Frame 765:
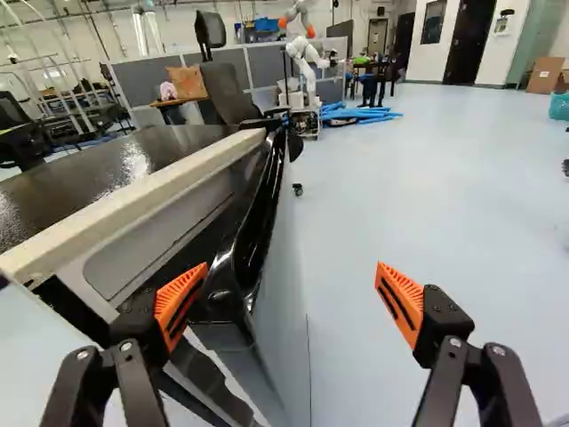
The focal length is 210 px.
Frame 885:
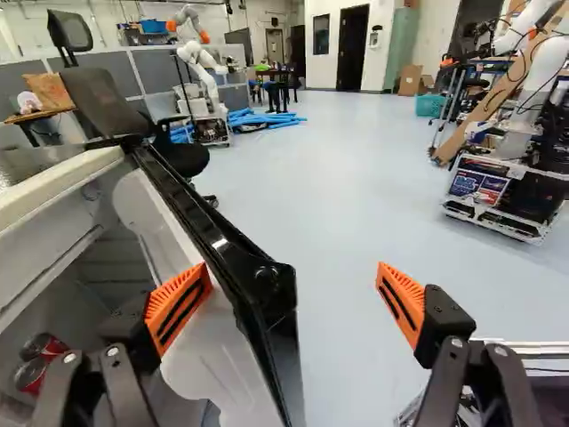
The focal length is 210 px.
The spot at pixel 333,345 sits 85 cm from the camera.
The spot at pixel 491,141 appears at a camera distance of 131 cm.
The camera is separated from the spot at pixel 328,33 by 641 cm.
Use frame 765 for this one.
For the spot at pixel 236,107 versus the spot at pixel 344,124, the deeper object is the spot at pixel 344,124.
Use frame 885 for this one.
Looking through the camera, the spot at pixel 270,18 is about 687 cm away.
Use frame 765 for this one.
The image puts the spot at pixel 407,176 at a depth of 193 cm.
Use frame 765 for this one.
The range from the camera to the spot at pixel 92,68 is 486 cm.
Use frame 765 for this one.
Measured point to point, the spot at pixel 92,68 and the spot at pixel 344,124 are 615 cm apart.
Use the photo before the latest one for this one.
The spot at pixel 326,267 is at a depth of 116 cm.
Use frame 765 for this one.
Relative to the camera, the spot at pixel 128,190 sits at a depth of 26 cm.
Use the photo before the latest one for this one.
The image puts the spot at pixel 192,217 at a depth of 43 cm.
